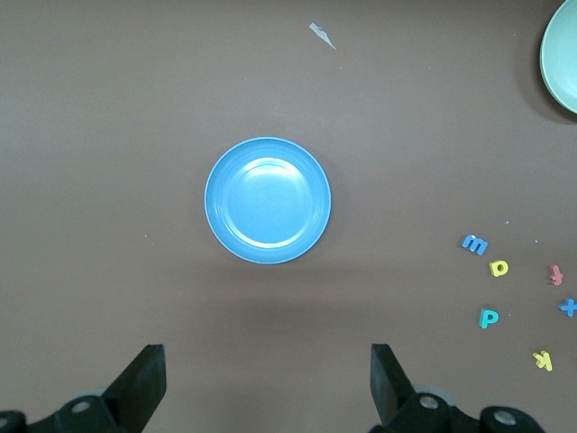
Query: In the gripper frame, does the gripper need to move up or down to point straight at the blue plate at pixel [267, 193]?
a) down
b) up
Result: b)
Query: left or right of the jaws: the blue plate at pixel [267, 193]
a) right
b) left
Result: b)
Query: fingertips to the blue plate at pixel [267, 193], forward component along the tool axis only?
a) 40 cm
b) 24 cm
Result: a)
